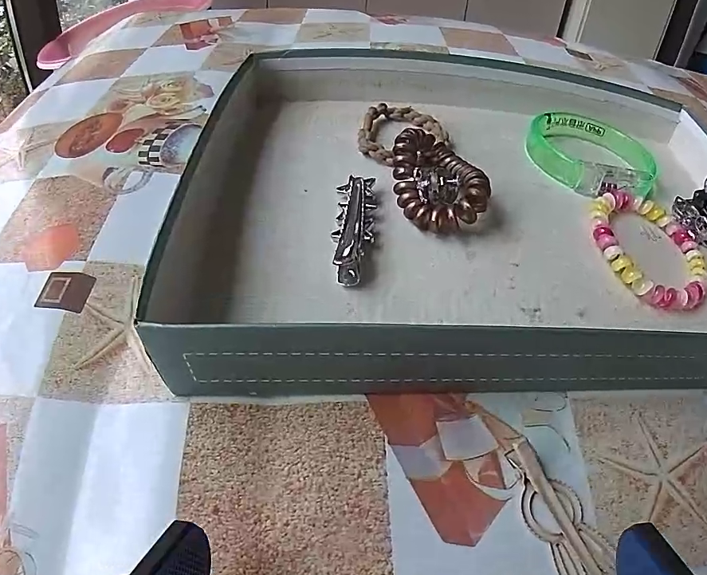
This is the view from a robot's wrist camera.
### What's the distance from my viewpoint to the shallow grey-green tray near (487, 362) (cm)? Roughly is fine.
About 14 cm.

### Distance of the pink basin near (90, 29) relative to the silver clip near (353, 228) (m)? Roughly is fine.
About 1.17 m.

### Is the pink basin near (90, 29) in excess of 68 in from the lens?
No.

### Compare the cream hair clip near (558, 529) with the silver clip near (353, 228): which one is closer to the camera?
The cream hair clip.

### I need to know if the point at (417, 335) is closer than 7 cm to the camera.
No.

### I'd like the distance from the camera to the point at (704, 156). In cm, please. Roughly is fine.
About 26 cm.

